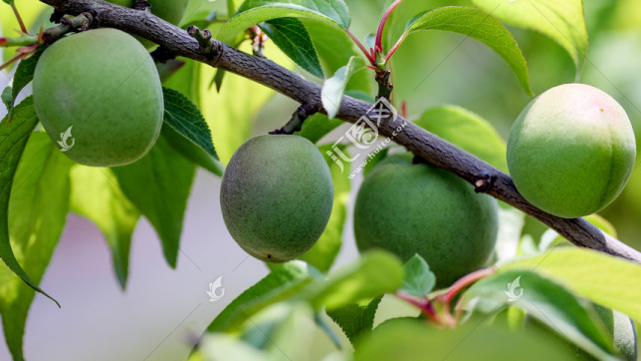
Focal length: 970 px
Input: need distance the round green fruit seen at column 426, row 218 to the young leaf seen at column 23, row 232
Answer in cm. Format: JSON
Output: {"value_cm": 10.9}
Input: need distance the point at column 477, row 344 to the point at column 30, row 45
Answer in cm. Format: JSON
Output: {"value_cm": 12.7}
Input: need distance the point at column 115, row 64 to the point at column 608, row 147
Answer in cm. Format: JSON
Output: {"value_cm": 11.3}
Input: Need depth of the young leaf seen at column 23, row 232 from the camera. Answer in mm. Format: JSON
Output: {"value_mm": 262}
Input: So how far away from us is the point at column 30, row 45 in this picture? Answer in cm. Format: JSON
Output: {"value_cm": 22.3}
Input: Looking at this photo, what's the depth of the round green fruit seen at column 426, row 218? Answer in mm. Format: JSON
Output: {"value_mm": 249}
